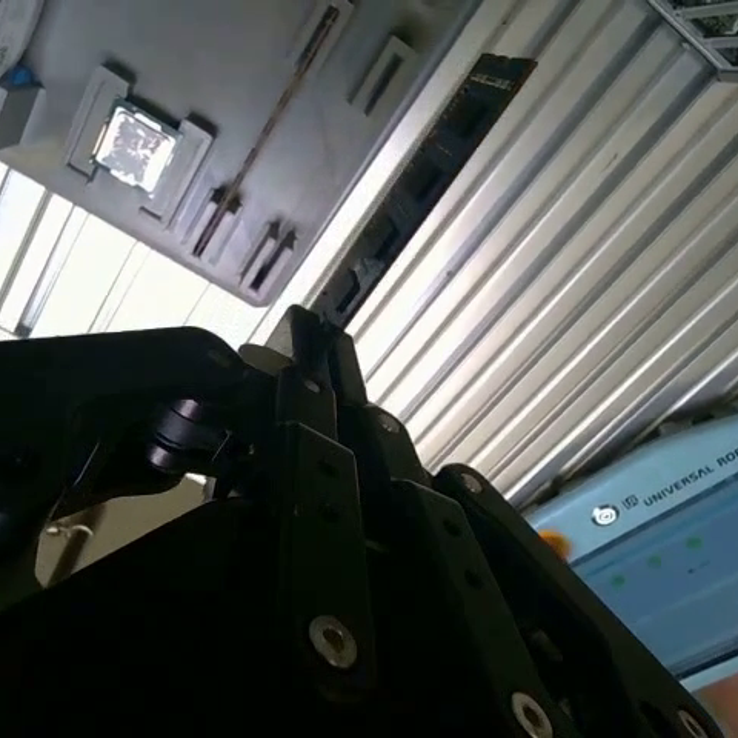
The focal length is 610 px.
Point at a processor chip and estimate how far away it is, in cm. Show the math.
Location: (136, 146)
Edge pixels: (104, 131), (168, 165)
Span in pixels = √((168 - 104)² + (165 - 131)²) = 72 px
True span ≈ 3.5 cm
Distance = focal length · true span / span in pixels = 610 · 3.5 / 72 = 29.7 cm
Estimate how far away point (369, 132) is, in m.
0.311
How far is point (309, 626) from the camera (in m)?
0.062
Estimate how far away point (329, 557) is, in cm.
7.3
